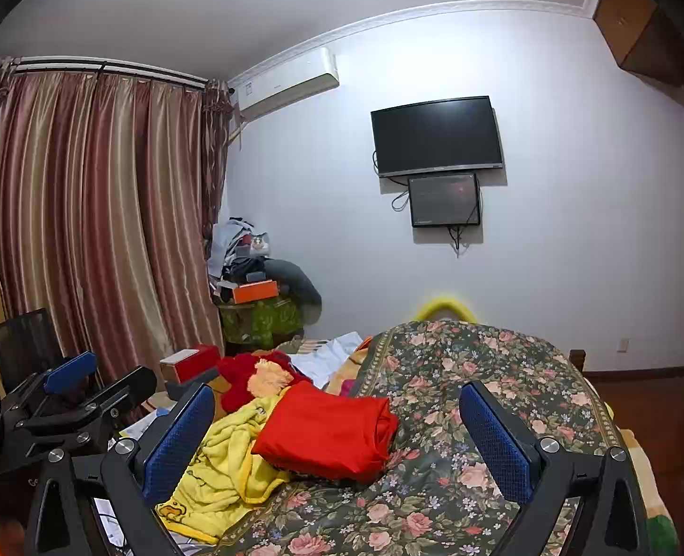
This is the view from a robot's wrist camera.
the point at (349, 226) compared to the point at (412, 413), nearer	The point at (412, 413).
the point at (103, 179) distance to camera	1.28 m.
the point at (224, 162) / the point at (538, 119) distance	2.37 m.
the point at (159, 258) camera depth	1.68 m.
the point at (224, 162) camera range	2.22 m.
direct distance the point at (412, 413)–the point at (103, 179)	2.02 m.
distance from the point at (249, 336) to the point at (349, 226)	0.98 m.
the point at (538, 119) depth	1.21 m.
